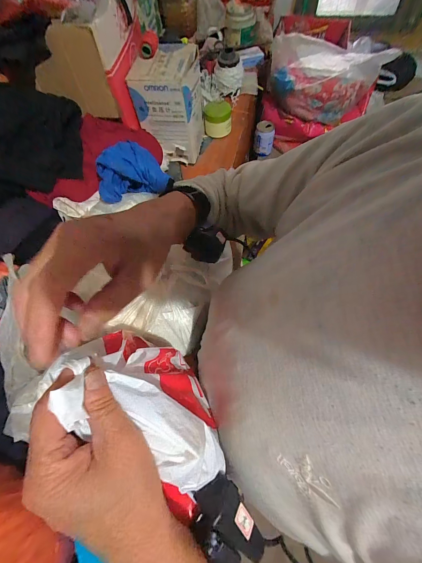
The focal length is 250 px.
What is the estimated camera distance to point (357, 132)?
0.230 m

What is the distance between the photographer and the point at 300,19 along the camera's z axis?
94.9cm

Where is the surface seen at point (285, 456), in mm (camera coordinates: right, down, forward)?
(58, 137, 199)

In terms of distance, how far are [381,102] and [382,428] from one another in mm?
1291

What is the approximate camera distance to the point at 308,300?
0.644 feet

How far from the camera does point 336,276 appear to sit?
0.185 meters

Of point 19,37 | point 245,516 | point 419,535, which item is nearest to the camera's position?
point 419,535

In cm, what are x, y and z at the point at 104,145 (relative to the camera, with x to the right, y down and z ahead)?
(-20.8, -26.6, 49.7)

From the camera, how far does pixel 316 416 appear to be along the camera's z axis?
17.6 cm

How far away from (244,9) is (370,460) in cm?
108.7

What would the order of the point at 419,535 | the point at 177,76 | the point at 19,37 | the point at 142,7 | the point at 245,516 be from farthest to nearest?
the point at 142,7
the point at 177,76
the point at 19,37
the point at 245,516
the point at 419,535

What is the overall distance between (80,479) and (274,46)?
999 mm

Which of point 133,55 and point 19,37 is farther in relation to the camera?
point 133,55

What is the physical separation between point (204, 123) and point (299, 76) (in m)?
0.361

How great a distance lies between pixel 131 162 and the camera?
0.433 meters

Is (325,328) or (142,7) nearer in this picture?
(325,328)

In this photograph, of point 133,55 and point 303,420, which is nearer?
point 303,420

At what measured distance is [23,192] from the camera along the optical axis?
1.495 ft

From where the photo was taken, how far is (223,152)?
26.31 inches

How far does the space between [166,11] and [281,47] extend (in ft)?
1.125

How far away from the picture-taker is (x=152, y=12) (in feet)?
2.205

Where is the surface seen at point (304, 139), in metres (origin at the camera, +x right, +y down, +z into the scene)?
(0.326, -0.494, 0.884)

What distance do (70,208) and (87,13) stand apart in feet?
0.955
